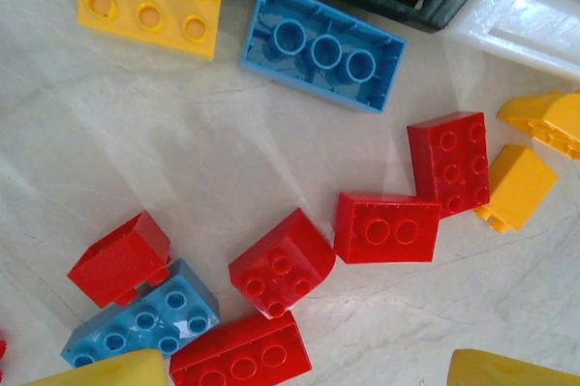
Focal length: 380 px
(1) Which direction, right or left, would a robot push the two-stud red brick at column 385, row 227 to get it to the long red brick at column 240, row 365?
Solution: left
(2) If I jog the gripper right, will it be heading toward the small red brick at column 121, row 258?
Solution: no
(3) Horizontally in the photo, is the path from the square red brick at column 448, row 162 to the small red brick at column 121, row 258 to the right or to the left?
Solution: left
(4) If the robot picked up the long red brick at column 240, row 365, which horizontal direction would it need to carry it to reach the yellow plate at column 150, row 16?
Solution: left
(5) What's the horizontal direction, as seen in this image, that the light blue brick at column 145, row 326 should be moved to line up with the gripper?
Solution: right
(6) I'm trying to figure out which is closer to the gripper's fingertips, the big blue brick at column 324, row 45 or the rounded red brick at column 281, row 263. Which is it?
Solution: the rounded red brick
(7) Toward the light blue brick at column 145, row 326, does the two-stud red brick at column 385, row 227 need to move up or down in the image?
Solution: down
(8) Going by the picture alone, is the small red brick at column 121, row 258 up or down from the yellow plate at column 150, row 16? One word.
Solution: down
